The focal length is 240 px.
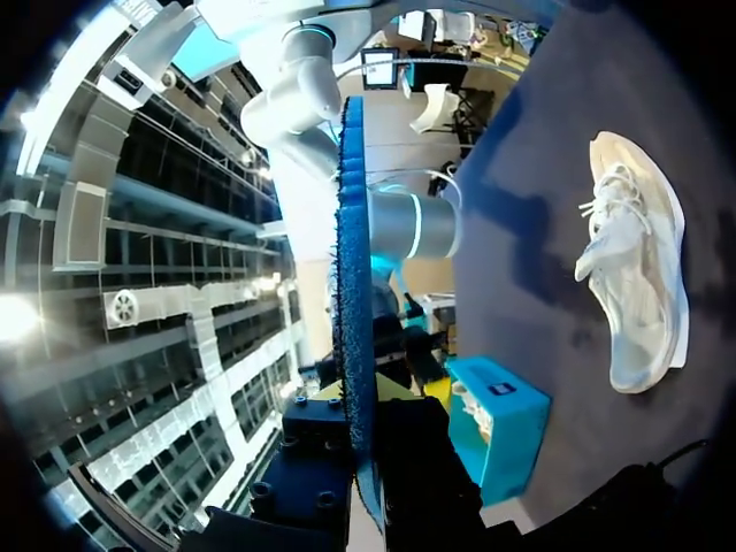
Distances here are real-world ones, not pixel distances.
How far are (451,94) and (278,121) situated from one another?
168.4 centimetres

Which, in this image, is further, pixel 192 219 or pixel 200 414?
pixel 192 219

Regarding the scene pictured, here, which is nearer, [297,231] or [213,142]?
[297,231]

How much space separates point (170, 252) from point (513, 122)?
5.67m

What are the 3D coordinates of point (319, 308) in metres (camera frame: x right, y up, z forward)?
(-0.492, -0.281, 2.535)

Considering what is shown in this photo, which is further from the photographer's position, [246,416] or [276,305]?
[276,305]

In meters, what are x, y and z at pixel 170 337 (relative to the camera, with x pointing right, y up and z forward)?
(-3.959, -1.124, 3.685)

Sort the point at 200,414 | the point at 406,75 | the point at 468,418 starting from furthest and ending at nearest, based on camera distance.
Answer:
the point at 200,414
the point at 406,75
the point at 468,418

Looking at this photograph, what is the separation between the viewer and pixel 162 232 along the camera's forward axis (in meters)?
3.65

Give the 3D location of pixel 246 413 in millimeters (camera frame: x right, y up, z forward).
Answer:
(-3138, -3461, 5196)

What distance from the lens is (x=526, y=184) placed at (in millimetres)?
398

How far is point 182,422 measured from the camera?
3096 millimetres

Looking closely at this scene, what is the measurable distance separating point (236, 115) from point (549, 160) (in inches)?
301.82

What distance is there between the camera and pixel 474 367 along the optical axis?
1.997ft

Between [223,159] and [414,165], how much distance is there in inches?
223.92

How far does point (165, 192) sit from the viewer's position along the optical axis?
10.494 feet

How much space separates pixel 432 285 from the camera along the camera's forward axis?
7.786 feet

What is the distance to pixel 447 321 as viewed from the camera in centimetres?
202.2

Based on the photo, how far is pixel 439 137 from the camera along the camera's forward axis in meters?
2.02

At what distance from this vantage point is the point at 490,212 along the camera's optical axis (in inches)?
23.31

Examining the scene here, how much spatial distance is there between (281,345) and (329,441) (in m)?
7.61

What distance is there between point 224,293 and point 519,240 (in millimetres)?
5993

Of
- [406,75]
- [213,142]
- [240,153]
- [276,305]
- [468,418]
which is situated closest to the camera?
[468,418]
